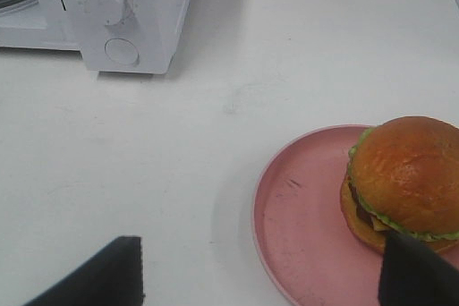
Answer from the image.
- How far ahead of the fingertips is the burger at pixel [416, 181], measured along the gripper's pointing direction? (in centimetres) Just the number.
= 18.7
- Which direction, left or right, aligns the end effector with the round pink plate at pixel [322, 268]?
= right
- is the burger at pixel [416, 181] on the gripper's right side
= Yes
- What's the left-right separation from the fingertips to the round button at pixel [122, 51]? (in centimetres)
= left by 14.7
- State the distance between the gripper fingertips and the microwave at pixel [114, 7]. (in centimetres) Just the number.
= 38.8
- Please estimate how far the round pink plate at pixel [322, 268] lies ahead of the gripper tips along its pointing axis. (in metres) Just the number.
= 0.214
